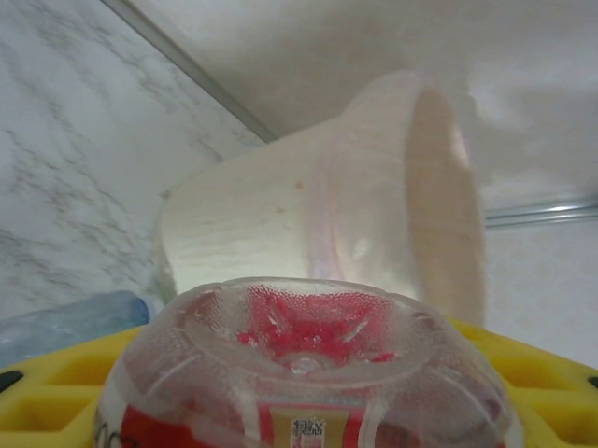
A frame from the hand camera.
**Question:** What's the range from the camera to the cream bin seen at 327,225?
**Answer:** About 9.9 inches

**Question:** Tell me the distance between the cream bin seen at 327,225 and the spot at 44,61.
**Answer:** About 12.4 inches

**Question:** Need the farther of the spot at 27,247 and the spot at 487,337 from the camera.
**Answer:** The spot at 27,247

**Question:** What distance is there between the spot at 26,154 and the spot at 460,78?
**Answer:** About 19.1 inches

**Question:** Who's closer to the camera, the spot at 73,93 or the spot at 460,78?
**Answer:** The spot at 73,93

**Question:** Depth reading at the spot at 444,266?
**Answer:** About 17.2 inches

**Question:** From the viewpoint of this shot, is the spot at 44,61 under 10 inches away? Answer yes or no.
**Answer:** No

